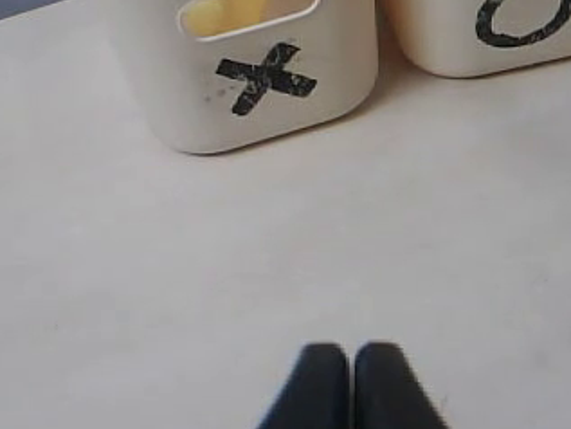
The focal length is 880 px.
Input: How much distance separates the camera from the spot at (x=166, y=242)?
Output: 52.4 centimetres
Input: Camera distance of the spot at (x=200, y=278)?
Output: 50.0 centimetres
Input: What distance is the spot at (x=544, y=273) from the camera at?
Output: 46.3 centimetres
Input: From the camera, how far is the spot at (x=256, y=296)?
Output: 48.5 centimetres
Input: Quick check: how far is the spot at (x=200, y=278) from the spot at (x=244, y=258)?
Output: 2.6 centimetres
